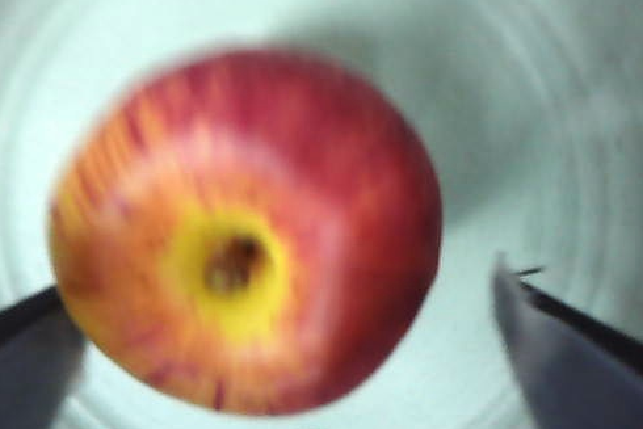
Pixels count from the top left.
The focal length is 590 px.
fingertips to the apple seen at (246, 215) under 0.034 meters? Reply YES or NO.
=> NO
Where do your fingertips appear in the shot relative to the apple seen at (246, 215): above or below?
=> below
